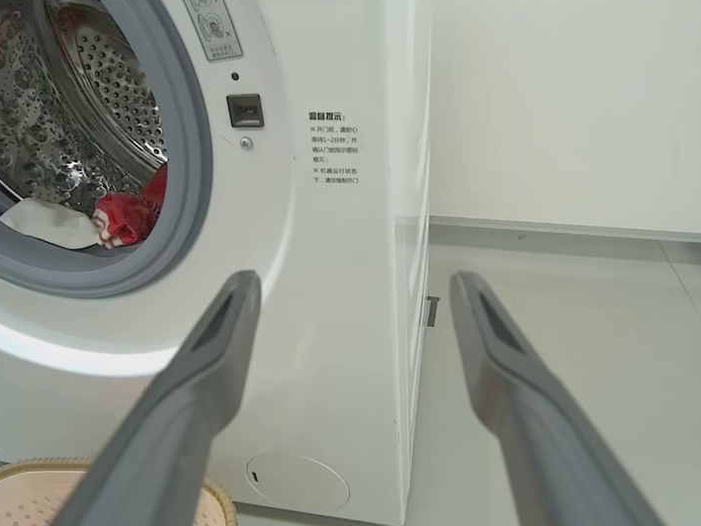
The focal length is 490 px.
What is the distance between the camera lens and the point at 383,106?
0.271 metres

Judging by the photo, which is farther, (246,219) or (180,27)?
(246,219)

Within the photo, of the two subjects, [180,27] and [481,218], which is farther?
[481,218]

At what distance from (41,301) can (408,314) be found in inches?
12.92

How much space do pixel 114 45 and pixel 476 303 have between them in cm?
71.3

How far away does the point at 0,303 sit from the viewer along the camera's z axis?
1.437 ft

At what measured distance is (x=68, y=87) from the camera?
68.0 centimetres

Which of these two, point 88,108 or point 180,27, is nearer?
point 180,27

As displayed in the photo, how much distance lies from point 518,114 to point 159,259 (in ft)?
2.098

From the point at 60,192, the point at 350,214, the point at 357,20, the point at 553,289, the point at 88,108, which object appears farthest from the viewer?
the point at 553,289

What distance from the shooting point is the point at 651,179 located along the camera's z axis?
81.0 cm

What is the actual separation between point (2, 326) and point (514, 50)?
0.751 m

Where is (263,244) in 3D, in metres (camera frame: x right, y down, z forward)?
(-0.063, -0.014, 0.350)

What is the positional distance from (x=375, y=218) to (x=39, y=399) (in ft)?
1.345

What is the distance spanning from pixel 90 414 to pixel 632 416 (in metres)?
0.648

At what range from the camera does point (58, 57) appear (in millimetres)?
665

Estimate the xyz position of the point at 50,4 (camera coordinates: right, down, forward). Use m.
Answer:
(-0.397, -0.343, 0.634)

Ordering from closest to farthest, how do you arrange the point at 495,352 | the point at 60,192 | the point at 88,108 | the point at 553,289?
the point at 495,352 → the point at 60,192 → the point at 88,108 → the point at 553,289

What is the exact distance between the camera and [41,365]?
0.444 m

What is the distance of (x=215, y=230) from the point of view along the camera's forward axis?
1.158 ft

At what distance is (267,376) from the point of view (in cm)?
40.3

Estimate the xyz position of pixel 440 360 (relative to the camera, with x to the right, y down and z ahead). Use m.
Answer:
(0.134, 0.145, 0.738)

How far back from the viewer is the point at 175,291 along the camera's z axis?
0.391 metres
